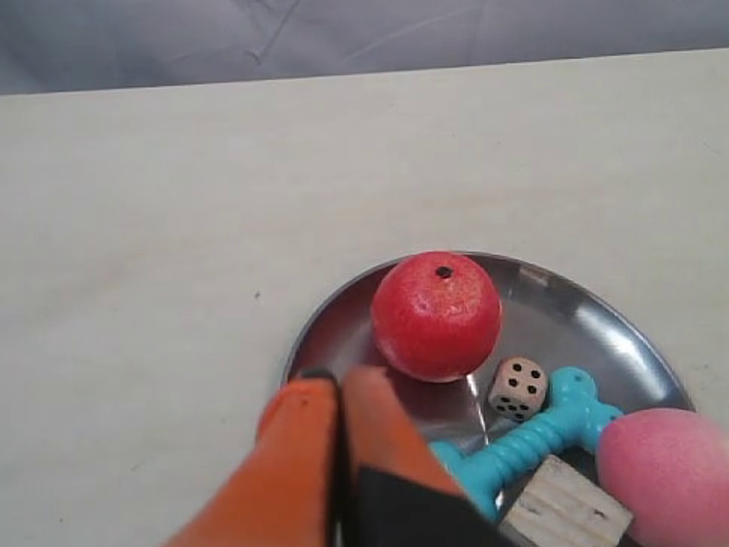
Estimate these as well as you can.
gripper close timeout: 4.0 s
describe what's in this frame An orange and black gripper is over a round metal dish holding a red ball-like object, a die, a turquoise bone-shaped toy, a wooden block and a pink rounded object on a pale tabletop.
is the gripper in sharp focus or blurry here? Blurry
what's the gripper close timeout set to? 4.0 s
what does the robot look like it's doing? Probably picking or placing small objects at a dish
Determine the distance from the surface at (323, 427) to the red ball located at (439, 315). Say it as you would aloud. three hundred fifty-six millimetres
